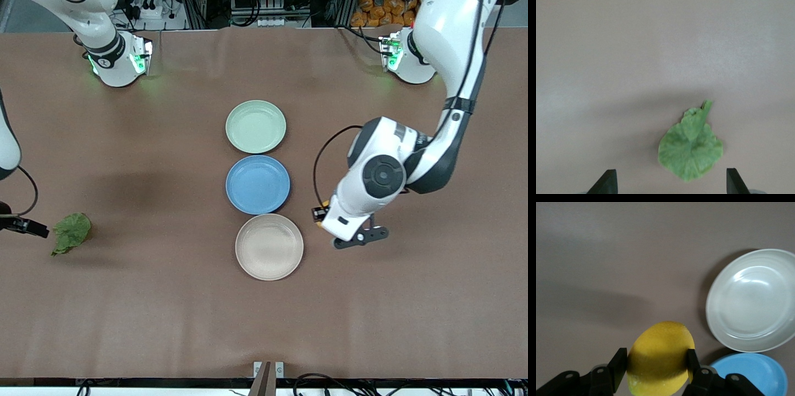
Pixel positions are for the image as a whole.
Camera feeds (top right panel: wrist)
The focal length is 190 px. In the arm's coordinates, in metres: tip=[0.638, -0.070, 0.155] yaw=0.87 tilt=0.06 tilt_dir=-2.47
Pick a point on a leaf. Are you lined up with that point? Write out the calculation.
Leaf: at (691, 148)
Going straight down, the gripper lands at: (683, 127)
Offset right in the image ≈ 0.014 m
Offset up in the image ≈ -0.042 m
Image right, in the arm's axes = (cos(yaw), sin(yaw)) = (cos(0.87), sin(0.87)) = (0.645, 0.764)
Image up, in the arm's axes = (-sin(yaw), cos(yaw)) = (-0.764, 0.645)
Move = offset right * image right + offset up * image up = 0.014 * (0.645, 0.764) + (-0.042) * (-0.764, 0.645) = (0.041, -0.016) m
New position = tip + move = (0.638, -0.070) + (0.041, -0.016) = (0.679, -0.086) m
Length of the move = sqrt(0.041^2 + (-0.016)^2) = 0.044 m
Lined up (within 0.02 m)? 0.044 >= 0.02, so no
